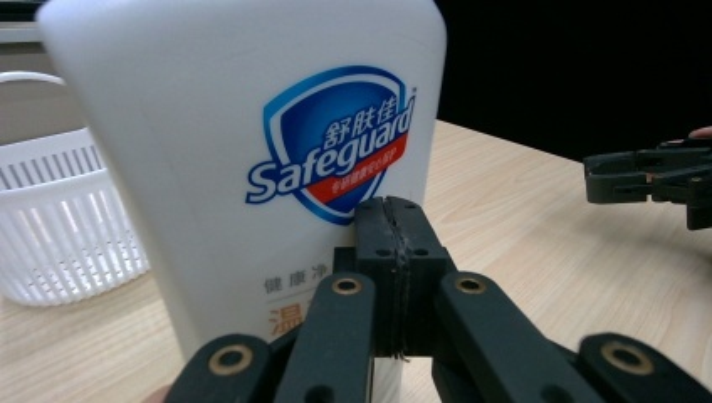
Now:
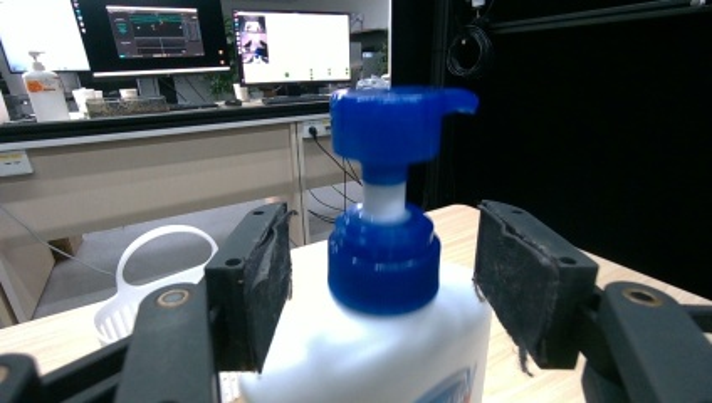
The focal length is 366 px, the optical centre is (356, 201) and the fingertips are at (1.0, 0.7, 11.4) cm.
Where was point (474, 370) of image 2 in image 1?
[412, 94]
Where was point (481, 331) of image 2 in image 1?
[431, 42]
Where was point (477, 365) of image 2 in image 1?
[418, 93]
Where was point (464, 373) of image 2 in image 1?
[394, 82]
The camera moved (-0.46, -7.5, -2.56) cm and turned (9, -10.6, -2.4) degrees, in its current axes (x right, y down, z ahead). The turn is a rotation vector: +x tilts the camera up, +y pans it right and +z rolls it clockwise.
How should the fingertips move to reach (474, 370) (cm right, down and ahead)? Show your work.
Match in image 1: (412, 94)
Lens distortion: small
With the camera's turn undone = (412, 94) rotated by (-9, 10.6, 2.4) degrees = (485, 155)
Parallax in y = 155 - 370 = -215 px
Pixels from centre = 155 - 201 = -46 px
Depth = (focal length × move down - pixels from centre × move ahead) / parallax = (366 × (-7.5) - (-46) × (-2.56)) / (-215) = (-2745 - 117.76) / (-215) = -2862.76 / (-215) = 13.3 cm
Right of the camera = (x - centre x) × depth / focal length = (474 - 356) × 13.3 / 366 = 4.3 cm
Down from the camera = (y - centre y) × depth / focal length = (370 - 201) × 13.3 / 366 = 6.1 cm
From the fingertips = (right, down, depth) - fingertips = (4.3, 6.1, 13.3) - (1.0, 0.7, 11.4) = (3.3, 5.4, 1.9) cm
If I closed now, would that point be between the fingertips? no
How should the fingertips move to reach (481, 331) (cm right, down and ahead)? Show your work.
Match in image 1: (431, 42)
Lens distortion: small
With the camera's turn undone = (431, 42) rotated by (-9, 10.6, 2.4) degrees = (505, 104)
Parallax in y = 104 - 331 = -227 px
Pixels from centre = 104 - 201 = -97 px
Depth = (focal length × move down - pixels from centre × move ahead) / parallax = (366 × (-7.5) - (-97) × (-2.56)) / (-227) = (-2745 - 248.32) / (-227) = -2993.32 / (-227) = 13.2 cm
Right of the camera = (x - centre x) × depth / focal length = (481 - 356) × 13.2 / 366 = 4.5 cm
Down from the camera = (y - centre y) × depth / focal length = (331 - 201) × 13.2 / 366 = 4.7 cm
From the fingertips = (right, down, depth) - fingertips = (4.5, 4.7, 13.2) - (1.0, 0.7, 11.4) = (3.5, 4.0, 1.8) cm
If I closed now, would that point be between the fingertips? no
